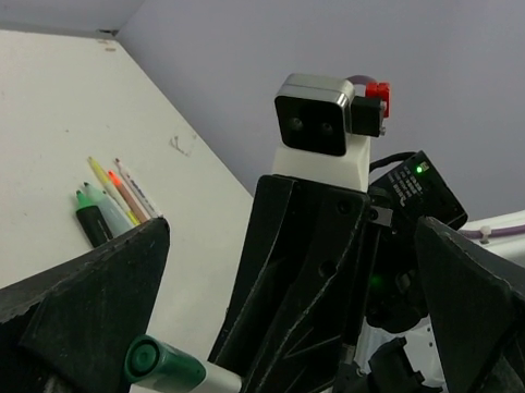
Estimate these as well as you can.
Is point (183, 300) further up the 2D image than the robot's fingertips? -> No.
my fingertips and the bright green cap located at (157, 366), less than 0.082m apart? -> Yes.
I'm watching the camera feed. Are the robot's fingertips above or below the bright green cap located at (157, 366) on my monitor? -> Above.
